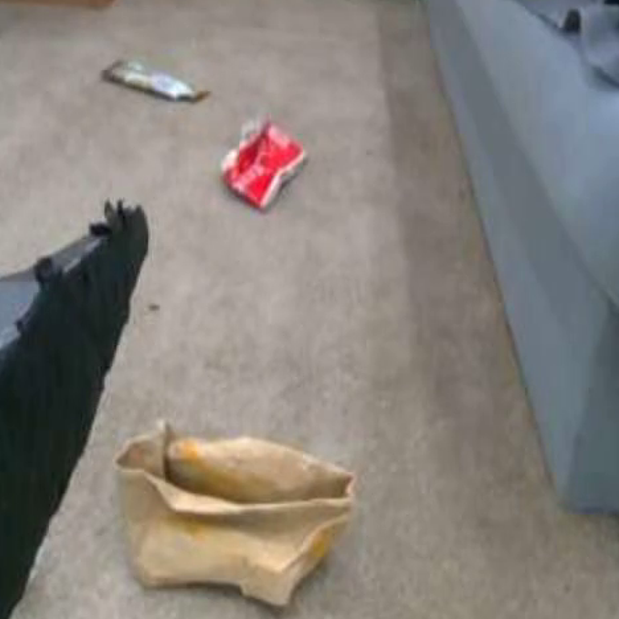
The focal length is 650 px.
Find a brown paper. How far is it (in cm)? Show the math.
Pixel: (233, 515)
Endpoints: (118, 499), (341, 534)
Apparent size = sqrt((341 - 118)**2 + (534 - 499)**2) = 226 px
Real size ~ 17.8 cm
Distance = focal length * real size / apparent size = 650 * 17.8 / 226 = 51.2 cm
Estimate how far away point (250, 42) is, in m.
1.485
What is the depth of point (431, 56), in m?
1.542
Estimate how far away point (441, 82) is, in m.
1.390
